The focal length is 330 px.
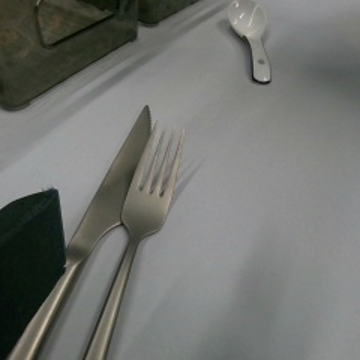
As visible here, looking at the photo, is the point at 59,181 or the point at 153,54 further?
the point at 153,54

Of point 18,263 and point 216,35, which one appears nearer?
point 18,263

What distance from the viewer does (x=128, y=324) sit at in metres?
0.139

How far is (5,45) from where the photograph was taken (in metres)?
0.195

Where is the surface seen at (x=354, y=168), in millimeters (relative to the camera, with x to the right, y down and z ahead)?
(120, -8, 218)

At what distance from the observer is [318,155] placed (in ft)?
0.731

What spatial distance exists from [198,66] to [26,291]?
0.253 meters

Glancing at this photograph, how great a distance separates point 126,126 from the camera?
223mm

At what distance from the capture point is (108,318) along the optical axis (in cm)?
13.8

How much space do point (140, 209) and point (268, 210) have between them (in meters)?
0.073

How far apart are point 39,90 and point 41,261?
187 millimetres

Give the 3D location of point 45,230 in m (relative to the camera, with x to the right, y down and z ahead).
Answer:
(-0.031, 0.012, 0.077)

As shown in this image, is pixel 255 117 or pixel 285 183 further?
pixel 255 117

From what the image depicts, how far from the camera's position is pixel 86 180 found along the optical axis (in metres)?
0.189

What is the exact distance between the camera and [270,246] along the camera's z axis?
171 millimetres

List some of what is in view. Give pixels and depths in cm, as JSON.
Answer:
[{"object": "steel knife", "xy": [116, 176], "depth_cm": 19.1}]

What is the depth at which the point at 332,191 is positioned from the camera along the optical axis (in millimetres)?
202

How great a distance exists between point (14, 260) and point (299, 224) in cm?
15.4
